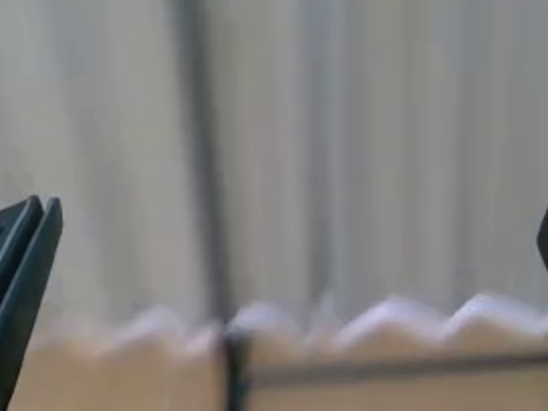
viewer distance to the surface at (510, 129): 110.9 centimetres
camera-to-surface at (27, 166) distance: 113.5 centimetres
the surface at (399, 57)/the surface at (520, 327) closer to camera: the surface at (399, 57)
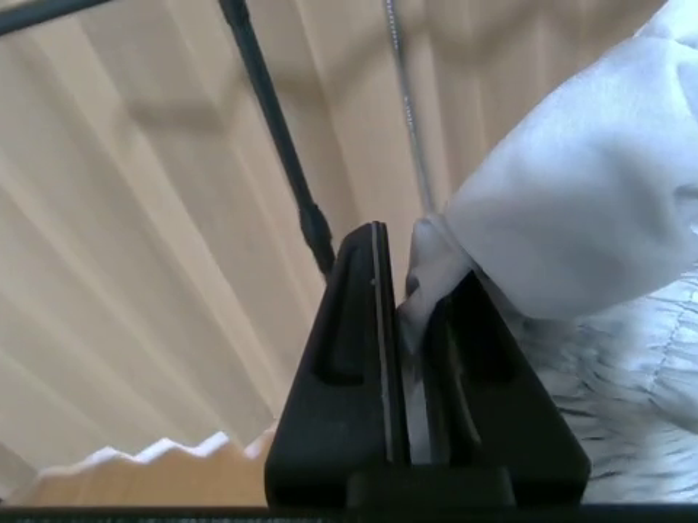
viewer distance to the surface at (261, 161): 76.9 centimetres
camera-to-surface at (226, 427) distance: 127.3 centimetres
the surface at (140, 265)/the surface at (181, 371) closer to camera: the surface at (140, 265)
